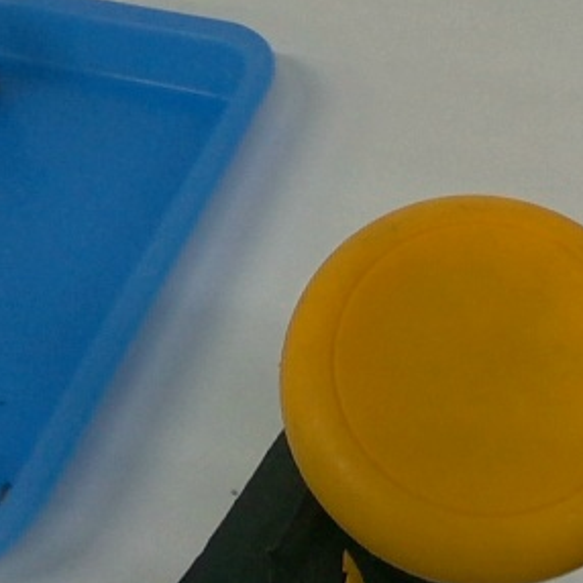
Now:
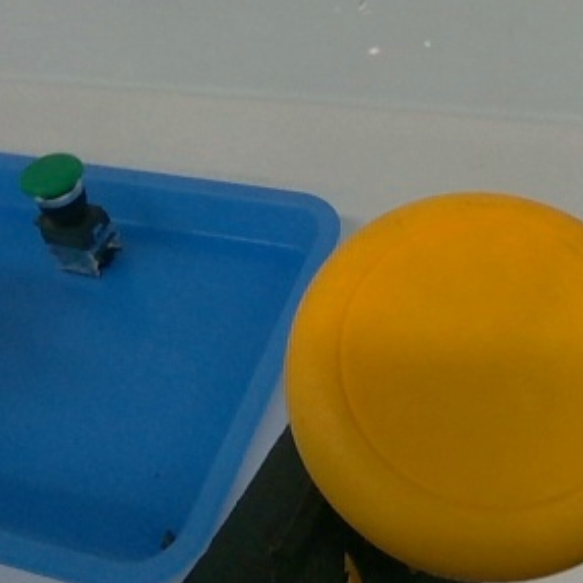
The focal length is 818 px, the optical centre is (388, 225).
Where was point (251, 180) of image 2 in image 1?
[174, 5]
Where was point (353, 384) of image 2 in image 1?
moved
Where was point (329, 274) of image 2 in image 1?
moved
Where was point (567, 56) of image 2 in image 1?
out of view
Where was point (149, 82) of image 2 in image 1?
out of view
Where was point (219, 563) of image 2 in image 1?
on the gripper
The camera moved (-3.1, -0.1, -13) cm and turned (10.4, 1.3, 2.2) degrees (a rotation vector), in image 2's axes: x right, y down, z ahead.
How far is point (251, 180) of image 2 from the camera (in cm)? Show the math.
Match in image 1: (174, 5)
Lens distortion: small
Without the rotation = (174, 5) rotated by (-10.4, -1.3, -2.2) degrees = (156, 166)
Parallax in x = 156 - 251 = -95 px
Pixels from centre = 156 - 388 = -232 px
Depth = (focal length · move right - pixels from centre · move ahead) / parallax = (818 · (-3.1) - (-232) · (-13)) / (-95) = (-2535.8 - 3016) / (-95) = -5551.8 / (-95) = 58.4 cm
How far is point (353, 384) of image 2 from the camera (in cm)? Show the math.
Match in image 1: it moved, so can't triangulate
Depth by eye ≈ 7.2 cm
